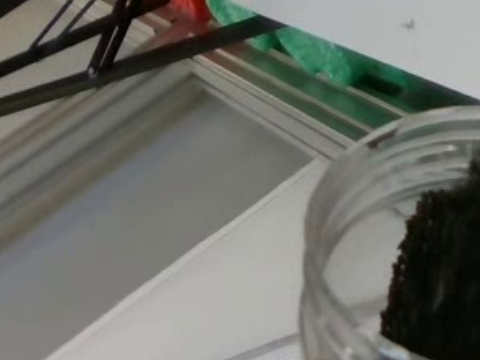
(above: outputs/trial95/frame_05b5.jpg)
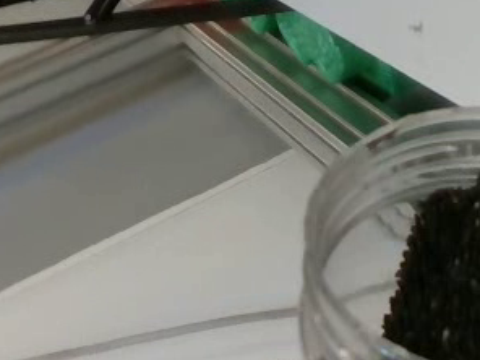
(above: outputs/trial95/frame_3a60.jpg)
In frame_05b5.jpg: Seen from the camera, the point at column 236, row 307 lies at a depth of 83.5 cm.
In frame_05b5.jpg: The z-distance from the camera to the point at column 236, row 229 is 92.3 cm.
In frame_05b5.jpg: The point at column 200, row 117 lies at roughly 112.0 cm from the camera.
